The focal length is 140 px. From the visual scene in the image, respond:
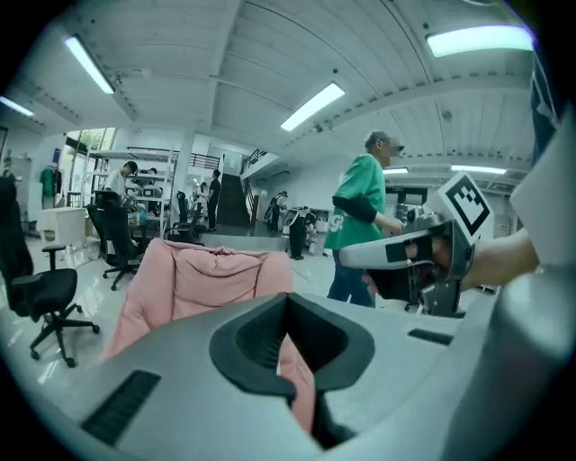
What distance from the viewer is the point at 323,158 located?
389.8 cm

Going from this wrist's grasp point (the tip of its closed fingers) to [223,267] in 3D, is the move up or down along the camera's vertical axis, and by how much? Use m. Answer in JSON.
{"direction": "down", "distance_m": 0.111}

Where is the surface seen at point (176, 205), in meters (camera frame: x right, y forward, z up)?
(-2.288, 2.357, 0.463)

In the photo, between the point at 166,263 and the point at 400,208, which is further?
the point at 400,208

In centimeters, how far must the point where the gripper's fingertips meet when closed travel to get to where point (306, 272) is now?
272.7

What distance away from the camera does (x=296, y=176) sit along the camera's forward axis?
471.0 centimetres

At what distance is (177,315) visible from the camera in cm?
39.2

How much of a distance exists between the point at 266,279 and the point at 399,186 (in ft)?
18.19

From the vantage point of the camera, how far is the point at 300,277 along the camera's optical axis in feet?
7.95

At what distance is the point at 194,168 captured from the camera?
4.49 m

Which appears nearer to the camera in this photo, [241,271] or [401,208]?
[241,271]

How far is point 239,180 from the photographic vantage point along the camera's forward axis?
550.8 cm

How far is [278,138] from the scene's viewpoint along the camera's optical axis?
3079mm

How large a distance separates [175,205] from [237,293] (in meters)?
2.89

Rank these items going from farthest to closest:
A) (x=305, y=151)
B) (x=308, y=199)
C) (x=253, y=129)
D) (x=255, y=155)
1. (x=255, y=155)
2. (x=308, y=199)
3. (x=305, y=151)
4. (x=253, y=129)

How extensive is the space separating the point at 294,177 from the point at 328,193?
157.8 cm

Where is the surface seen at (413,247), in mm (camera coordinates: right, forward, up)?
(132, 111, -20)

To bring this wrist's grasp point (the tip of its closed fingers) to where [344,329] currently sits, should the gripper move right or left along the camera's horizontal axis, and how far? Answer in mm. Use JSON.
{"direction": "right", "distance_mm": 22}

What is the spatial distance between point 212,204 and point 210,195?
23.9cm

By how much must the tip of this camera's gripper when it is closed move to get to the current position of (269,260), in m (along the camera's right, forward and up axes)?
(-0.085, 0.478, -0.091)

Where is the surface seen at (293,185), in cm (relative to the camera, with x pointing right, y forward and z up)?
(24.7, 478.4, 152.3)

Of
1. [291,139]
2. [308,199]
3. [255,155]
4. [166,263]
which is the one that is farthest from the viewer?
[255,155]

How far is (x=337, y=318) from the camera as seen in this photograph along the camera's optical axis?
0.07 m

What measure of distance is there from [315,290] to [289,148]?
3.51 m

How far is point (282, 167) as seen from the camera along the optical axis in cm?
493.3

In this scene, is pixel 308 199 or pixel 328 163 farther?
pixel 308 199

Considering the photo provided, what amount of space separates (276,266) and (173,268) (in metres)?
0.43
